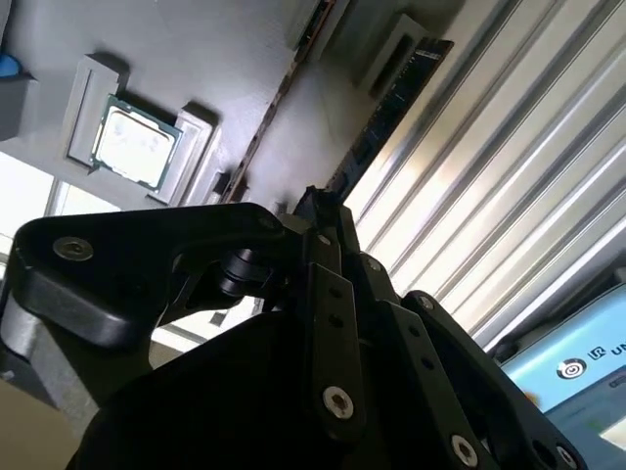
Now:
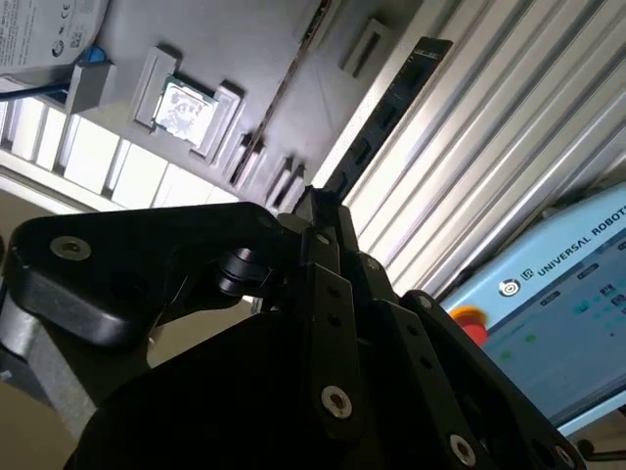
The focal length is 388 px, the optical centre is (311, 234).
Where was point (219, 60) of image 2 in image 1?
[182, 73]
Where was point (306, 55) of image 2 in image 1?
[305, 66]
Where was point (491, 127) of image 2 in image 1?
[555, 163]
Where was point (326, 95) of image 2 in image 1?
[332, 121]
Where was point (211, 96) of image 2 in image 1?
[171, 124]
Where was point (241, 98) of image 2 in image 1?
[213, 126]
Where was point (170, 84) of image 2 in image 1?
[113, 108]
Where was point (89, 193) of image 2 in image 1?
hidden
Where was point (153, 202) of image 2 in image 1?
hidden
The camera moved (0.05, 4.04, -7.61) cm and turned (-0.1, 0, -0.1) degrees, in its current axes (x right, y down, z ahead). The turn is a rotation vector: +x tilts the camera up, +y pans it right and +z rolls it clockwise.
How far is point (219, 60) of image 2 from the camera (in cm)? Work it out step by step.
Same point in image 1: (182, 73)
Lens distortion: small
Corrected for the turn = (182, 73) rotated by (0.1, 0, 0.1) degrees = (182, 72)
Disparity in x = 182 − 219 = -37 px
Pixels from centre = 182 − 311 = -129 px
Depth = (focal length × move right − pixels from centre × move ahead) ÷ disparity = (388 × 0.05 − (-129) × (-7.61)) ÷ (-37) = (19.4 − 981.69) ÷ (-37) = -962.29 ÷ (-37) = 26.0 cm
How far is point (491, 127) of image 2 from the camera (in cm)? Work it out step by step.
Same point in image 1: (555, 163)
Lens distortion: small
Corrected for the turn = (555, 163) rotated by (0.1, 0, 0.1) degrees = (555, 163)
Disparity in x = 555 − 491 = 64 px
Pixels from centre = 555 − 311 = 244 px
Depth = (focal length × move right − pixels from centre × move ahead) ÷ disparity = (388 × 0.05 − 244 × (-7.61)) ÷ 64 = (19.4 − (-1856.84)) ÷ 64 = 1876.24 ÷ 64 = 29.3 cm
